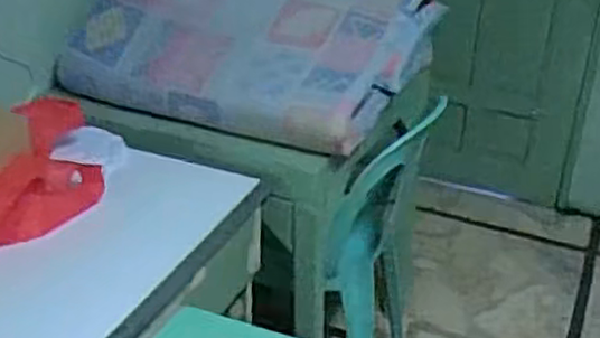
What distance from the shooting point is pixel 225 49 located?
156.2 cm

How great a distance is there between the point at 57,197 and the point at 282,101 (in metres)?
0.42

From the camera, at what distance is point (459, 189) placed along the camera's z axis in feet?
9.17

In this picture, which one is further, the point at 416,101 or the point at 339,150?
the point at 416,101

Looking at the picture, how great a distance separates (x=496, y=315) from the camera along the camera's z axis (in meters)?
2.17

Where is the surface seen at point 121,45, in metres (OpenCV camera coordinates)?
(-0.347, -0.241, 1.611)

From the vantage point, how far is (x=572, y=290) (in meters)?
2.34

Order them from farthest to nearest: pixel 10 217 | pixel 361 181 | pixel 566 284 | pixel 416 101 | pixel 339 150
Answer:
pixel 566 284 → pixel 416 101 → pixel 361 181 → pixel 339 150 → pixel 10 217

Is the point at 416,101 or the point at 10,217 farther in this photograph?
the point at 416,101

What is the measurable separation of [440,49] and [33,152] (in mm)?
1738

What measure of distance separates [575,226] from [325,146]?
1561mm

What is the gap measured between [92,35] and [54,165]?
40.5 centimetres

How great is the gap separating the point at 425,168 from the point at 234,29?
139.6 centimetres

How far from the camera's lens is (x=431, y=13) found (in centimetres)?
176.5

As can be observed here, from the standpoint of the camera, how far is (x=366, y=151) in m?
1.57

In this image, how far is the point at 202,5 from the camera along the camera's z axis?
1.63m

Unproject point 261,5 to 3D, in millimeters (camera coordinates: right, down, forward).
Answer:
(-73, -320, 1599)

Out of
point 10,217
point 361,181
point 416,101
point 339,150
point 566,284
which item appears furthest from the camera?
point 566,284

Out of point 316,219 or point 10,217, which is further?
point 316,219

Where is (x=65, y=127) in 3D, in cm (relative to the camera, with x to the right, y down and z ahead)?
(-39.8, -7.0, 140.2)

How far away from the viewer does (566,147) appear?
270.3 centimetres

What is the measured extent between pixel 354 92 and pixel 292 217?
24.9 cm

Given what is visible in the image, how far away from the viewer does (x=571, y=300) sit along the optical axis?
2.29m
